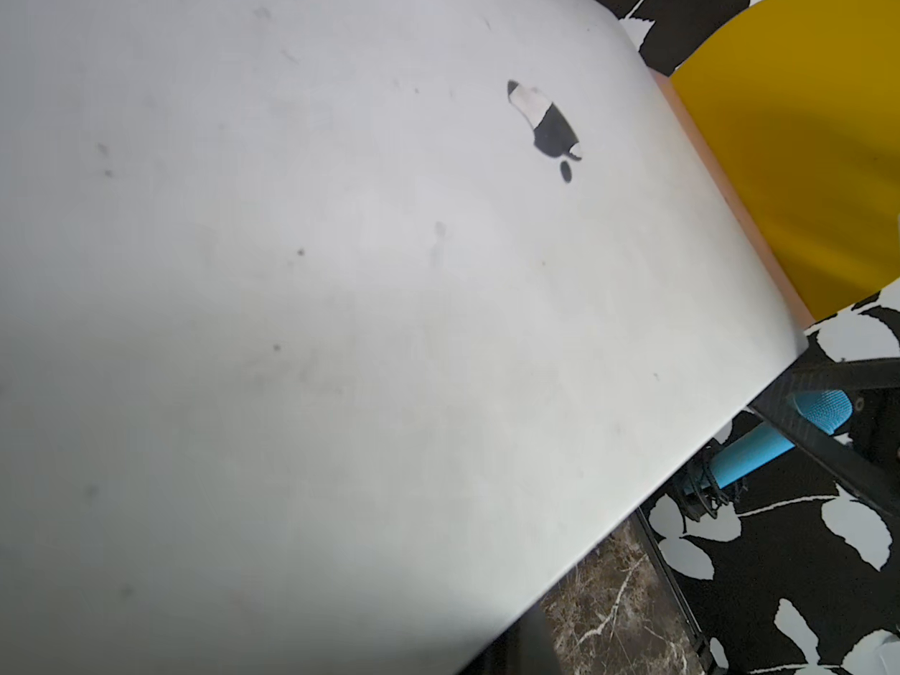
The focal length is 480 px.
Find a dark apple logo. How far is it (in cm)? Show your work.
Location: (557, 143)
Edges: (514, 81), (569, 159)
Apparent size = sqrt((569 - 514)**2 + (159 - 81)**2) = 95 px
Actual size ~ 3.1 cm
Distance from the camera = focal length * actual size / apparent size = 480 * 3.1 / 95 = 15.7 cm
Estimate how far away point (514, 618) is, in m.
0.08
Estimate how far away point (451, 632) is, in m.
0.07
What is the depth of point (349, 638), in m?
0.07
